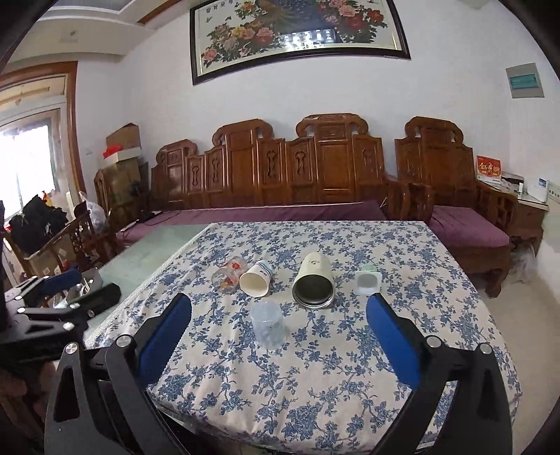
Q: which one closer to camera, point column 198, row 329 or point column 146, row 133?
A: point column 198, row 329
Q: Which has the larger depth value, point column 401, row 79 or point column 113, row 177?
A: point column 113, row 177
Q: Give the range difference of point column 254, row 239 relative to point column 153, row 369. Measure in centimetres. A rough figure will do. Leave out the unit.
A: 75
Q: How distant is point column 153, row 369 from point column 198, row 329? Measure in centimetres. A rough figure will do. Leave out the unit.
A: 41
Q: How much distance separates the camera from point column 173, row 309? Measure in centimetres. A rough figure will do. Leave out the unit.
A: 9
